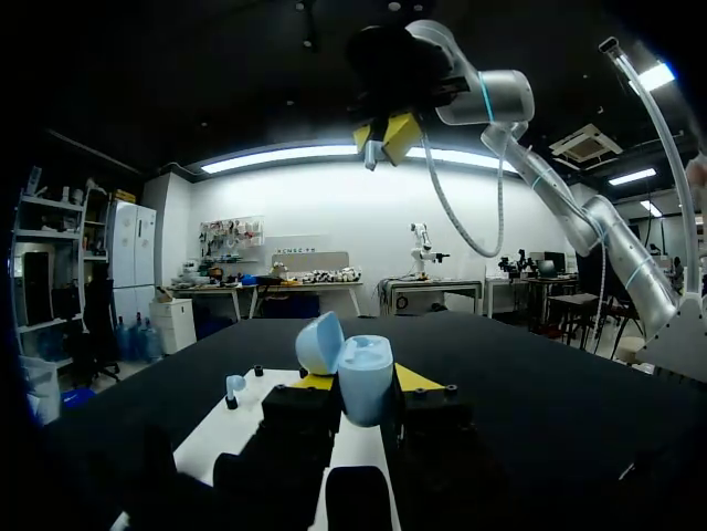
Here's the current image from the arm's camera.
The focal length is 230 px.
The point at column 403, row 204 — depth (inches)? 123.5 in
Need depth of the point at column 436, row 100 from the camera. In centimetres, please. 14.3 cm
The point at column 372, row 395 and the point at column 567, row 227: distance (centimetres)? 69.7 cm
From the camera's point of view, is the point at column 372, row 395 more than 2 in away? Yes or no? yes
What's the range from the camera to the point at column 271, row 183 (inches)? 119.2 in
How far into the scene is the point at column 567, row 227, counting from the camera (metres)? 0.466 m
